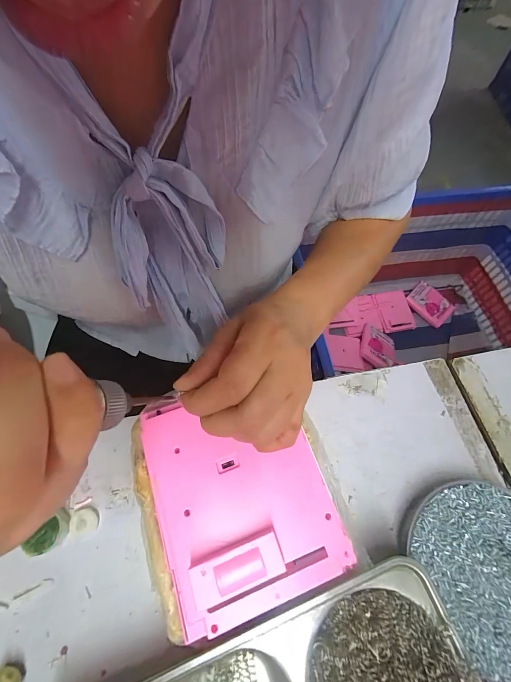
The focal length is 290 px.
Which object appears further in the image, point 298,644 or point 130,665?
point 130,665

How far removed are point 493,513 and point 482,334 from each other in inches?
42.55

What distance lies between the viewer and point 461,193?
100.6 centimetres

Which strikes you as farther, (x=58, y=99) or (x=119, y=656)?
(x=119, y=656)

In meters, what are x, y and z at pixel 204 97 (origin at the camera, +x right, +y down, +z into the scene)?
(-0.029, -0.140, 0.169)

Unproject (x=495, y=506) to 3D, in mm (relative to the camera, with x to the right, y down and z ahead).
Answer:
(207, 143, 254)

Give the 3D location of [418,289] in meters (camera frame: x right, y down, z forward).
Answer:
(0.643, -0.203, 1.158)

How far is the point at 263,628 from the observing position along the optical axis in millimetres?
205

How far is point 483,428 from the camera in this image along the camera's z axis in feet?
0.993

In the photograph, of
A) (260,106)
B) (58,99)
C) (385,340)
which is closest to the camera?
(58,99)

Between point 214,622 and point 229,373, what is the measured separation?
0.169 metres

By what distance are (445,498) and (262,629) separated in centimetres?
18.5

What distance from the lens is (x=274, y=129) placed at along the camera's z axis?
193 millimetres

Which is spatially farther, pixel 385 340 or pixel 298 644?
pixel 385 340

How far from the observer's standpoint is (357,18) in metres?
0.164

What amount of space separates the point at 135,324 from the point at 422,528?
310 mm

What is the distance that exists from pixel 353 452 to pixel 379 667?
145 millimetres

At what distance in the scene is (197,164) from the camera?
0.194m

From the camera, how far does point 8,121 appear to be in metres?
0.150

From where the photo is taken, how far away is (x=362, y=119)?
209 millimetres

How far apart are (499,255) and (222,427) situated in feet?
4.121

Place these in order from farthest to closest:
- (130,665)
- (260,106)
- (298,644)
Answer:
1. (130,665)
2. (298,644)
3. (260,106)

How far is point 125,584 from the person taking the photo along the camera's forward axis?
9.65 inches
